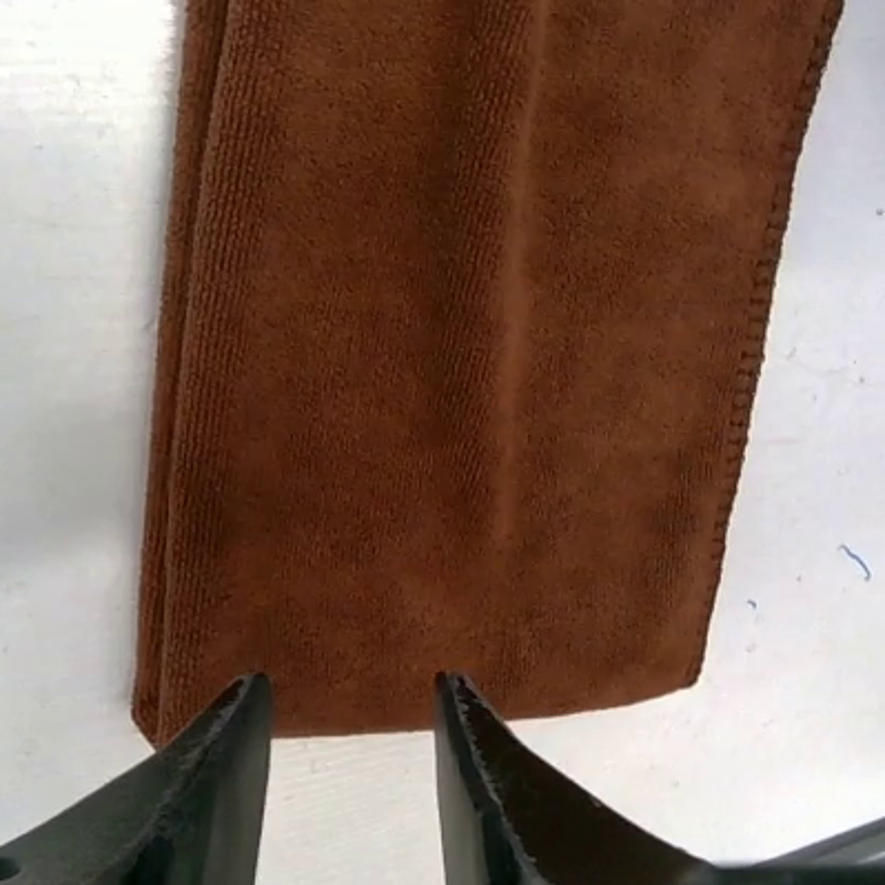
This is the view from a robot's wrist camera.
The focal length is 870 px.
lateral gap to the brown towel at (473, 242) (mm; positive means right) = +24
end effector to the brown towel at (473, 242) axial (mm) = 89
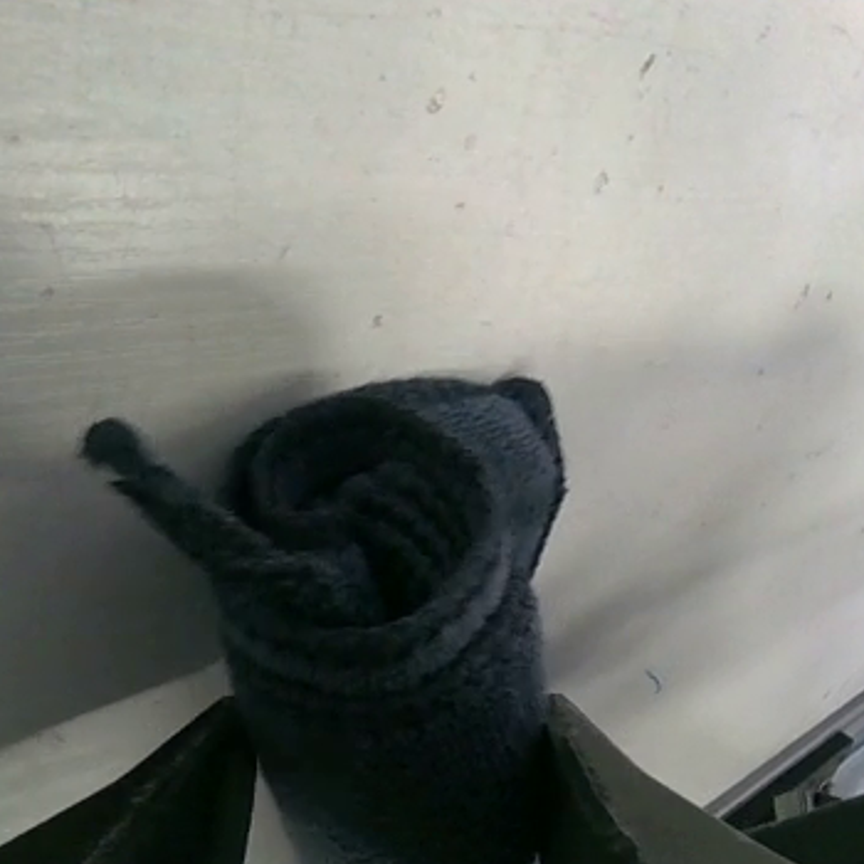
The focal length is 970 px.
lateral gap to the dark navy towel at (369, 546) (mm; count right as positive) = -2
